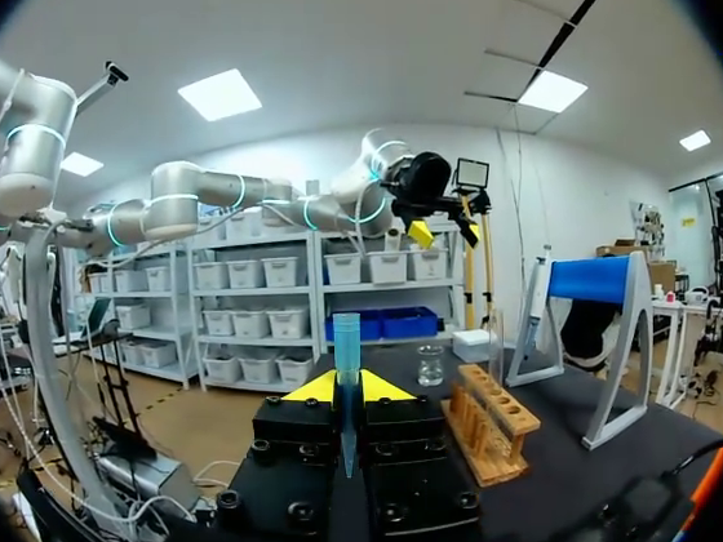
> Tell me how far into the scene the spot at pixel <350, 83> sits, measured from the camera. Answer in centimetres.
I'd estimate 192.5 centimetres.
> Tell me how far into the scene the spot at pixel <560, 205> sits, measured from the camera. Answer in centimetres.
The camera is 253.1 centimetres from the spot at pixel <560, 205>.
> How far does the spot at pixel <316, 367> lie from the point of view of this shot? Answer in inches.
About 30.1 inches.
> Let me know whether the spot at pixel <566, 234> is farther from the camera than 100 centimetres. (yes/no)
Yes
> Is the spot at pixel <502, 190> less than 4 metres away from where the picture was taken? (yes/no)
Yes
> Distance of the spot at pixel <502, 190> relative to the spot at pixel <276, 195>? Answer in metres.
I get 2.583 metres.
